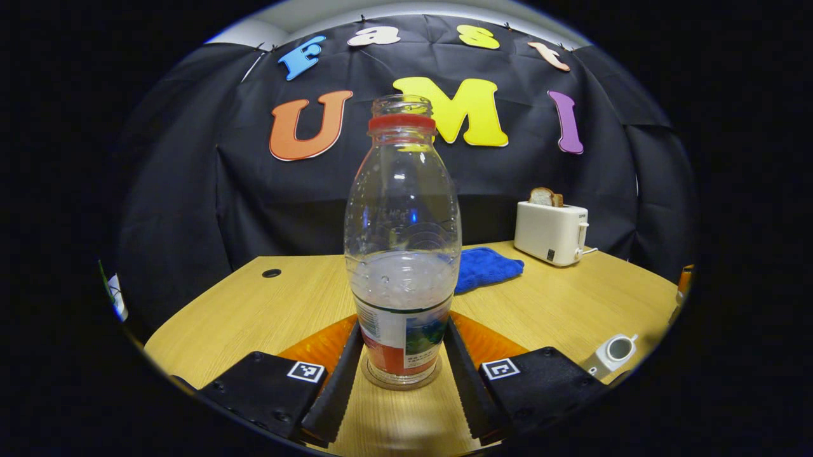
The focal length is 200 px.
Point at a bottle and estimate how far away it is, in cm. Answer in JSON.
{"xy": [402, 214], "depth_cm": 8.2}
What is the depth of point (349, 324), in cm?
12.5
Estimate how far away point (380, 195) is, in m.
0.08
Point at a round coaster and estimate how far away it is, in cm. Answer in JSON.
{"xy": [368, 369], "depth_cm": 14.5}
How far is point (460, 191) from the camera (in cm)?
50.9
